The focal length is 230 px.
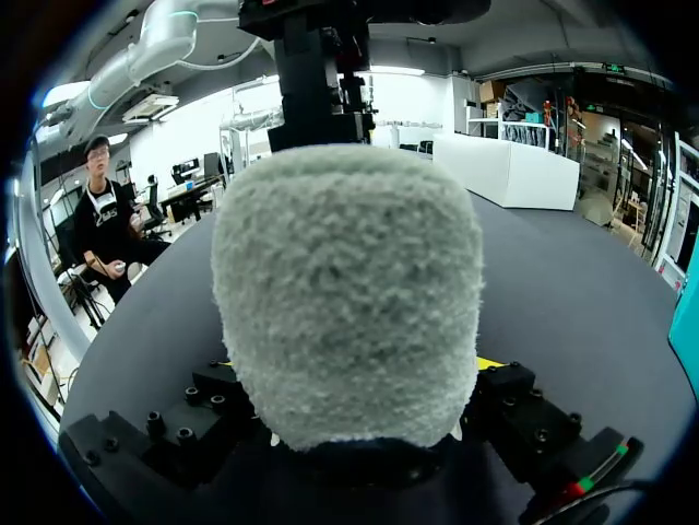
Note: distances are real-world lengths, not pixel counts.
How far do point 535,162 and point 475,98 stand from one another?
16.886ft

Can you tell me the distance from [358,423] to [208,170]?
7.975 feet

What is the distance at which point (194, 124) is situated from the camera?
312.2 cm

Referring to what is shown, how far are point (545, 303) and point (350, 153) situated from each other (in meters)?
0.218

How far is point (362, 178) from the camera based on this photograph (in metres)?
0.039

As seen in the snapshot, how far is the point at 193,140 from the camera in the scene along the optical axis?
3305 mm

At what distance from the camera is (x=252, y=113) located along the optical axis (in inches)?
51.59

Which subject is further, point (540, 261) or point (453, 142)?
point (453, 142)

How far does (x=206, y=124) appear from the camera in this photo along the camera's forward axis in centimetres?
321.9

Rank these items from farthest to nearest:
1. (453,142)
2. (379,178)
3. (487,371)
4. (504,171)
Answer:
(453,142), (504,171), (487,371), (379,178)

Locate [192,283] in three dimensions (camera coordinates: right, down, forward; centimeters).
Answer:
(-20.5, 1.7, 21.6)

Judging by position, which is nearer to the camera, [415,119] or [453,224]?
[453,224]

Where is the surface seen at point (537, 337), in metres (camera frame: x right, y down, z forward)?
(0.133, 0.052, 0.134)

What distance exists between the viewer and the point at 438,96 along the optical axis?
3525 mm

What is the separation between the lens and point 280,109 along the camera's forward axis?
125.4 centimetres

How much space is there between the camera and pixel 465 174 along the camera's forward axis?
51.3cm

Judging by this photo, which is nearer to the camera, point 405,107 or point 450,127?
point 405,107

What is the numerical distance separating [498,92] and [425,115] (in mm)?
1614

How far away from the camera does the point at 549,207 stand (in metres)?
0.415

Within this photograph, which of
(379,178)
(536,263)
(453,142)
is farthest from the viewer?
(453,142)

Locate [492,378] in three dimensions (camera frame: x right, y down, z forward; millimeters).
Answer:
(45, 39, 66)

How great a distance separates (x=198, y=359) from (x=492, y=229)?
38.8 cm

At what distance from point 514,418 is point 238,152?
2177mm
